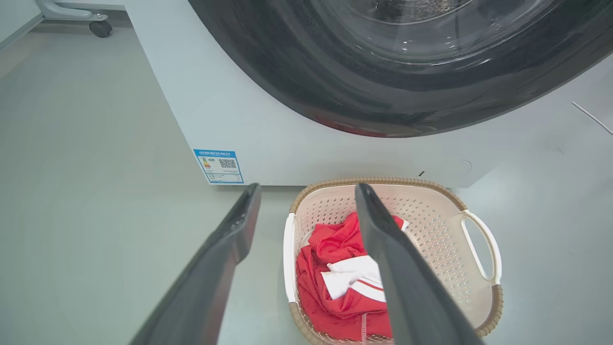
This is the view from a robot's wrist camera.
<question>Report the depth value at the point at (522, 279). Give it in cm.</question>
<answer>50.3</answer>
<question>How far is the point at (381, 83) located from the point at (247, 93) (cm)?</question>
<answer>17.2</answer>
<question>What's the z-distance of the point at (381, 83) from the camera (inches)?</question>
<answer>11.4</answer>
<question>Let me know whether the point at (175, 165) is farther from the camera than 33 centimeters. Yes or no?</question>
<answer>yes</answer>
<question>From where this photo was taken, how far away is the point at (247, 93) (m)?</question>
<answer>0.307</answer>
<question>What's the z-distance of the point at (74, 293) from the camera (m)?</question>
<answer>0.384</answer>
